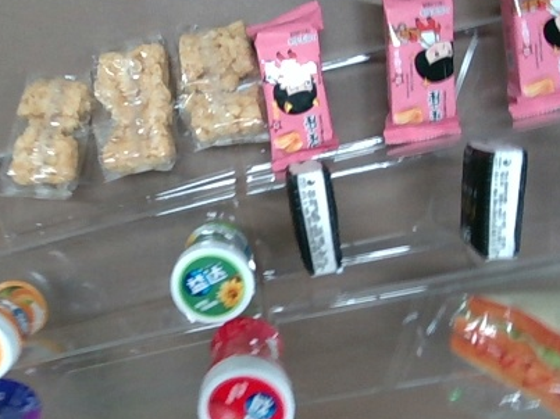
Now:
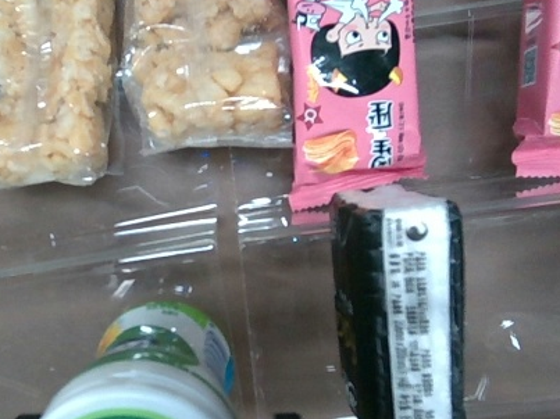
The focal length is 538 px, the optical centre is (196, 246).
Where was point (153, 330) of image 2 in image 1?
[210, 232]
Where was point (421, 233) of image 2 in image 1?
[312, 182]
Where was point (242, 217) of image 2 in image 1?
[249, 177]
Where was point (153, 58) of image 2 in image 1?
[194, 100]
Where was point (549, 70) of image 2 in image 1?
[391, 92]
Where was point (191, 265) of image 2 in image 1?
[224, 205]
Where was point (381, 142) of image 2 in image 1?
[312, 135]
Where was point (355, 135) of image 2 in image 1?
[299, 133]
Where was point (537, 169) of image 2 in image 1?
[395, 139]
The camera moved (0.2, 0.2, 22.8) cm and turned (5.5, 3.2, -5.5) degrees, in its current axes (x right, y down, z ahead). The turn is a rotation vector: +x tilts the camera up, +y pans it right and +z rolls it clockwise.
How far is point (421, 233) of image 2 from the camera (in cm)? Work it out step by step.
Match in image 1: (312, 182)
Lens distortion: small
Without the rotation = (312, 182) rotated by (-5.5, -3.2, 5.5) degrees = (283, 244)
Parallax in x = 283 − 421 = -138 px
Pixels from centre = 283 − 196 = 87 px
Depth = (focal length × move right − pixels from centre × move ahead) / parallax = (538 × 0.2 − 87 × 22.8) / (-138) = (107.6 − 1983.6) / (-138) = -1876 / (-138) = 13.6 cm
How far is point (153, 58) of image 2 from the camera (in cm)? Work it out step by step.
Match in image 1: (194, 100)
Lens distortion: small
Without the rotation = (194, 100) rotated by (-5.5, -3.2, 5.5) degrees = (176, 153)
Parallax in y = 153 − 58 = 95 px
Pixels from centre = 153 − 246 = -93 px
Depth = (focal length × move down − pixels from centre × move ahead) / parallax = (538 × 0.2 − (-93) × 22.8) / 95 = (107.6 − (-2120.4)) / 95 = 2228 / 95 = 23.5 cm
